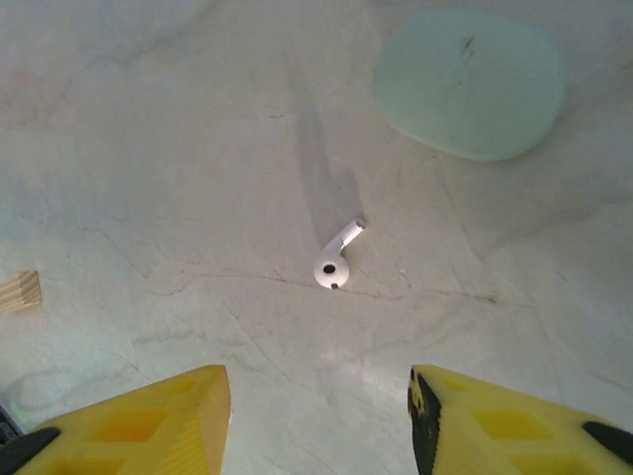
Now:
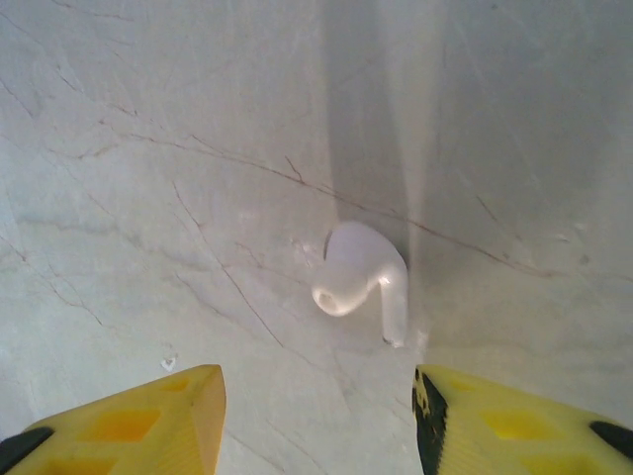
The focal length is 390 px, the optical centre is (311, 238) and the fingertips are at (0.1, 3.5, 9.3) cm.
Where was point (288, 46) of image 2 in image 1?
[265, 216]
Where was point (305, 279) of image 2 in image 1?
[295, 334]
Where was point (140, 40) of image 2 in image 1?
[199, 227]
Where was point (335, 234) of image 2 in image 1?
[304, 304]
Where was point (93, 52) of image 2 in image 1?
[177, 237]
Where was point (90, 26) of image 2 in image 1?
[175, 225]
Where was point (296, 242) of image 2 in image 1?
[286, 314]
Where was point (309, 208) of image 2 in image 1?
[288, 293]
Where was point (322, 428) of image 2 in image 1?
[323, 434]
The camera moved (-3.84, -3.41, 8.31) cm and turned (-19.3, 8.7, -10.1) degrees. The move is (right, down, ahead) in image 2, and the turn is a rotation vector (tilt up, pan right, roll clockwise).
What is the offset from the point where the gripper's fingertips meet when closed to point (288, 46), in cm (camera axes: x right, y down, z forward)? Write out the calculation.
Match in image 1: (265, 216)
Lens distortion: small
Without the rotation = (265, 216) rotated by (19.3, -8.7, 10.1) degrees = (214, 59)
Shift in x = 214 - 288 = -74 px
Pixels from centre = 214 - 311 = -97 px
Depth = (focal length * move right - pixels from centre * move ahead) / shift = (390 * (-3.84) - (-97) * 8.31) / (-74) = (-1497.6 - (-806.07)) / (-74) = -691.53 / (-74) = 9.3 cm
Right of the camera = (x - centre x) * depth / focal length = (288 - 311) * 9.3 / 390 = -0.5 cm
Down from the camera = (y - centre y) * depth / focal length = (46 - 238) * 9.3 / 390 = -4.6 cm
From the fingertips = (right, down, depth) - fingertips = (-0.5, -4.6, 9.3) - (0.1, 3.5, 9.3) = (-0.6, -8.1, 0.0) cm
Between the fingers? no
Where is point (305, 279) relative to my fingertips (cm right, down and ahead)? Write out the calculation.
Match in image 1: (295, 334)
Lens distortion: small
Without the rotation = (295, 334) rotated by (19.3, -8.7, 10.1) degrees = (231, 192)
Shift in y = 192 - 279 = -87 px
Pixels from centre = 192 - 238 = -46 px
Depth = (focal length * move down - pixels from centre * move ahead) / shift = (390 * (-3.41) - (-46) * 8.31) / (-87) = (-1329.9 - (-382.26)) / (-87) = -947.64 / (-87) = 10.9 cm
Right of the camera = (x - centre x) * depth / focal length = (305 - 311) * 10.9 / 390 = -0.2 cm
Down from the camera = (y - centre y) * depth / focal length = (279 - 238) * 10.9 / 390 = 1.1 cm
From the fingertips = (right, down, depth) - fingertips = (-0.2, 1.1, 10.9) - (0.1, 3.5, 9.3) = (-0.3, -2.4, 1.6) cm
Between the fingers? no
